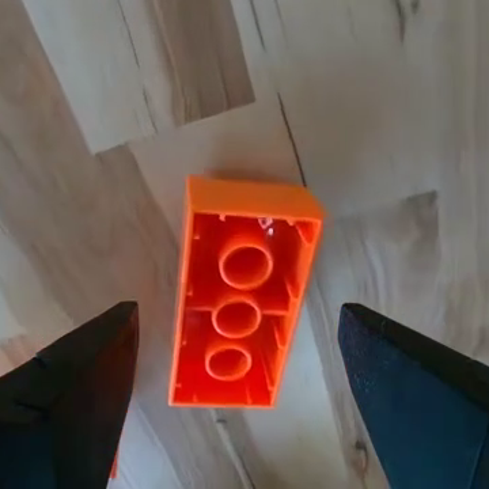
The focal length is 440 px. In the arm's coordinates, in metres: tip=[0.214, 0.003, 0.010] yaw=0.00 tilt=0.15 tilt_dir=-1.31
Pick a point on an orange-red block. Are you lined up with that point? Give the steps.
Orange-red block: pixel (253, 222)
Spot straight below the gripper: (244, 309)
Offset right in the picture: about 0.002 m
Offset up in the picture: about 0.023 m
Picture right, in the arm's axes = (cos(yaw), sin(yaw)) = (cos(0.00), sin(0.00)) = (1.000, 0.000)
Picture up, in the arm's axes = (-sin(yaw), cos(yaw)) = (0.000, 1.000)
Move = offset right * picture right + offset up * picture up = 0.002 * (1.000, 0.000) + 0.023 * (0.000, 1.000) = (0.002, 0.023) m
New position = tip + move = (0.214, 0.003) + (0.002, 0.023) = (0.216, 0.026) m
Distance to move = sqrt(0.002^2 + 0.023^2) = 0.023 m
Lined up (within 0.02 m)? 0.023 >= 0.02, so no
